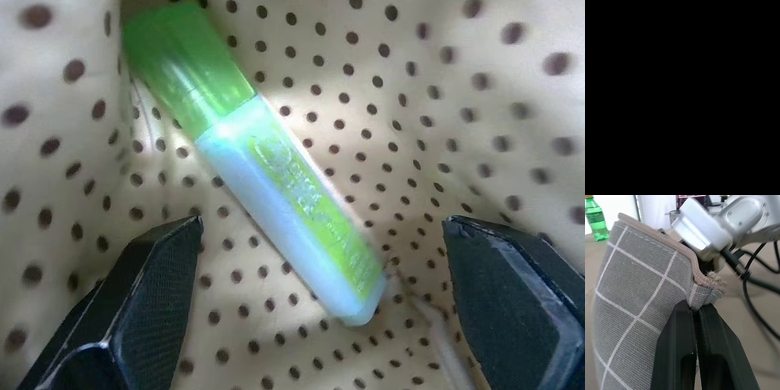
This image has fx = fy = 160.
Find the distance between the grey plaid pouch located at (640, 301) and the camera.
The depth is 10.7 centimetres.
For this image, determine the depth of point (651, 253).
11.0 centimetres or so.
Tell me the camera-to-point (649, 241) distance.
Somewhere near 11.1 centimetres.
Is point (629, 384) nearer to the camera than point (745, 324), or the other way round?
point (629, 384)
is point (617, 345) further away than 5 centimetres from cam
Yes.
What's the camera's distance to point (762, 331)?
17.8 centimetres or so.
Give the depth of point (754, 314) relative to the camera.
20.2 centimetres, roughly.
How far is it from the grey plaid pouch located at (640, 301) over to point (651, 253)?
About 3.4 centimetres.
